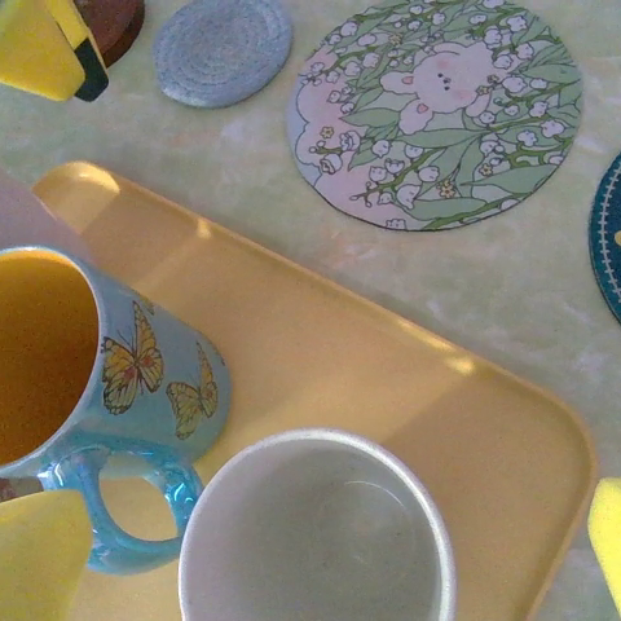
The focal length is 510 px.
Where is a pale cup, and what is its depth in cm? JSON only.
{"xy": [316, 537], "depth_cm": 23.8}
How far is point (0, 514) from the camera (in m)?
0.081
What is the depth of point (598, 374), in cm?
24.3
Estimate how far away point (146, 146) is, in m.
0.352
